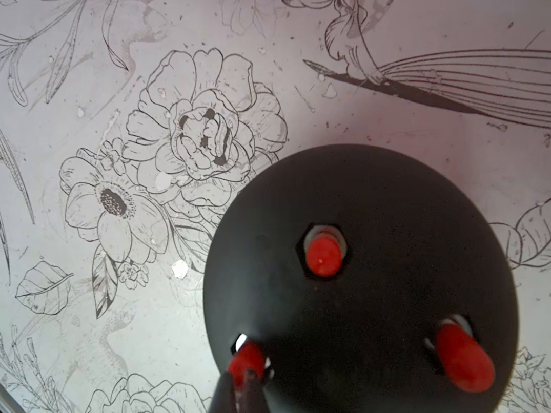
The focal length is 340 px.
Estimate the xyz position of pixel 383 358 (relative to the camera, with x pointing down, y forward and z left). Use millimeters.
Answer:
(37, 97, -28)

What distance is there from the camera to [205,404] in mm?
238

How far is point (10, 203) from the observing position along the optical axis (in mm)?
251

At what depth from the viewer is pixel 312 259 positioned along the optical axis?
0.316ft

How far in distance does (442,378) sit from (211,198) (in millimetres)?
159

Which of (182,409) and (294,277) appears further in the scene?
(182,409)

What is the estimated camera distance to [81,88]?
0.23m

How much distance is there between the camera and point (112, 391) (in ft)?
0.82

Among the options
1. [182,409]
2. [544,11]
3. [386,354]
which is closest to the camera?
[386,354]

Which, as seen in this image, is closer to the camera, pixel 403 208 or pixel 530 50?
pixel 403 208

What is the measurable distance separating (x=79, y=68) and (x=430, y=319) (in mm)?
254

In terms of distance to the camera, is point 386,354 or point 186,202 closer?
point 386,354

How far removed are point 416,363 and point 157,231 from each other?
0.18m

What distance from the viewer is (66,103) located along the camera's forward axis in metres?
0.23

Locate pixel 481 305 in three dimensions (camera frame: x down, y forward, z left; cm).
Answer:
(2.5, 10.5, -5.6)

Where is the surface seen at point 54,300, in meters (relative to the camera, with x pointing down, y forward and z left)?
(0.067, 0.252, 0.172)

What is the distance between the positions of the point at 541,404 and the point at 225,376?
0.651ft

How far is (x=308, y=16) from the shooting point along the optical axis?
204 mm

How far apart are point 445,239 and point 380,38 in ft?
0.44

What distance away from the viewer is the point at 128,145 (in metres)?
0.23

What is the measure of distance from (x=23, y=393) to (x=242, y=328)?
0.896 ft

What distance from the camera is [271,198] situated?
0.12 m

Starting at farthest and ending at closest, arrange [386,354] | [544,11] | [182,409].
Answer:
[182,409], [544,11], [386,354]
